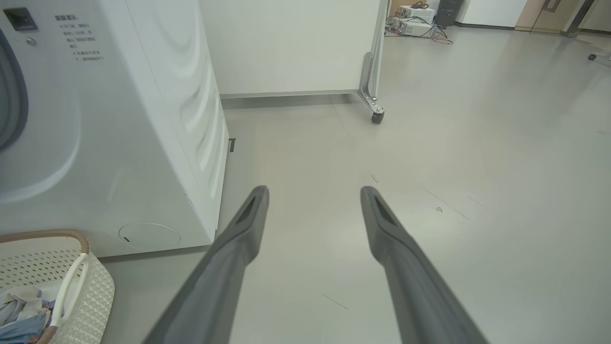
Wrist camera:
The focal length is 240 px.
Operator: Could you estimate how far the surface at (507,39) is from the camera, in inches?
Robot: That's 96.8 inches.
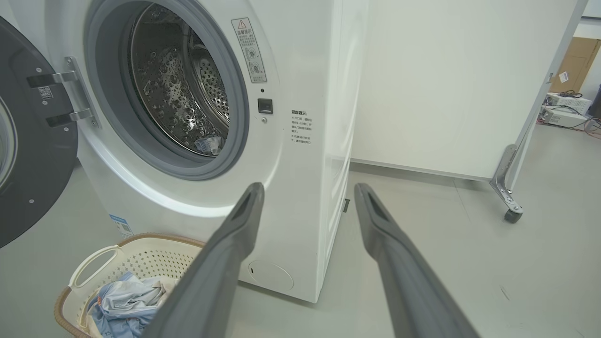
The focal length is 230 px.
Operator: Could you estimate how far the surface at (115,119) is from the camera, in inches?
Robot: That's 18.3 inches.
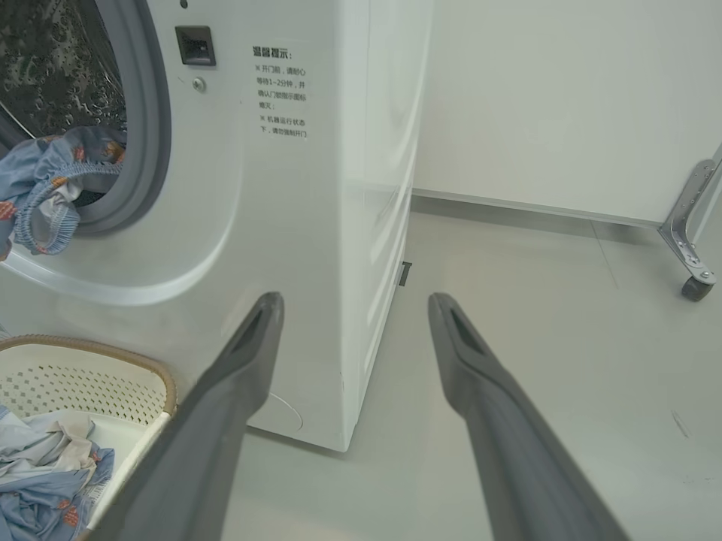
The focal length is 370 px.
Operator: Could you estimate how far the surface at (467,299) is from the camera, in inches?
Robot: That's 31.3 inches.
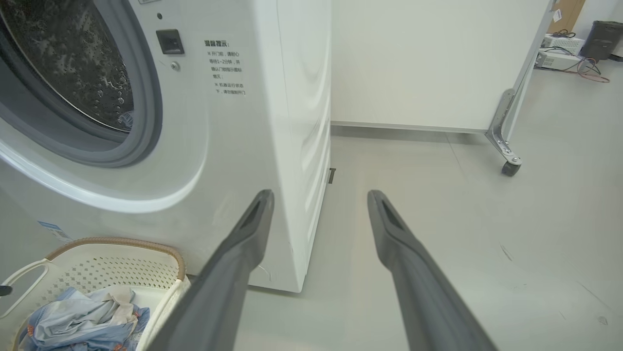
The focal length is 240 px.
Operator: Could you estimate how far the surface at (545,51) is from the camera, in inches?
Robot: That's 84.0 inches.
